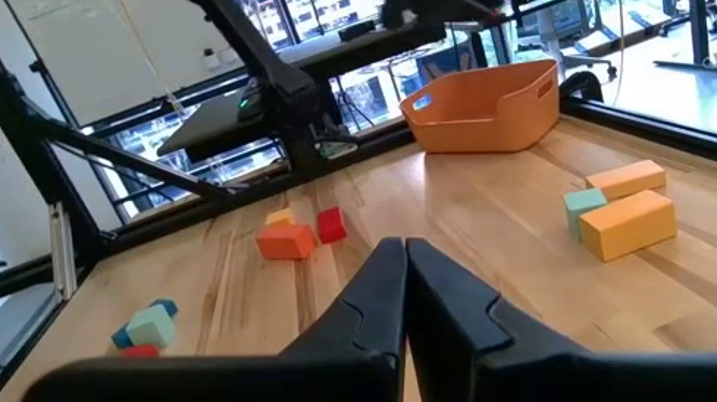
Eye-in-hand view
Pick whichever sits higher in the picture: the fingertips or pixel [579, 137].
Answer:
Pixel [579, 137]
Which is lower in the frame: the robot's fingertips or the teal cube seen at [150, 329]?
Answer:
The teal cube seen at [150, 329]
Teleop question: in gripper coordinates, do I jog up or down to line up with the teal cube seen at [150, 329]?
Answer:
Down
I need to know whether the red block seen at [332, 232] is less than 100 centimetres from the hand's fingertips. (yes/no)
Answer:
Yes
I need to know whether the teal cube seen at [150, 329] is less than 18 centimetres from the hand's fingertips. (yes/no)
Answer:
No
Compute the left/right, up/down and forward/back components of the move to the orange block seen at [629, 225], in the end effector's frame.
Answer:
Right 18.5 centimetres, down 10.2 centimetres and forward 22.2 centimetres
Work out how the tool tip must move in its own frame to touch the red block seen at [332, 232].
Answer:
Left 4.6 centimetres, down 19.3 centimetres and forward 38.8 centimetres
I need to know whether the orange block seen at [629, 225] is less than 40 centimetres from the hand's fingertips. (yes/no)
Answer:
Yes
